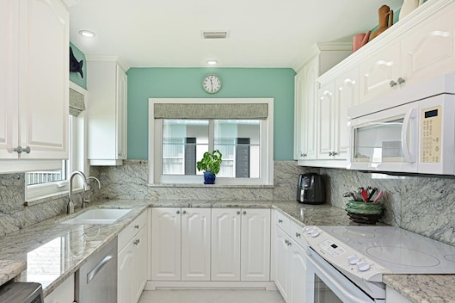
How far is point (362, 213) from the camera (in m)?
2.12
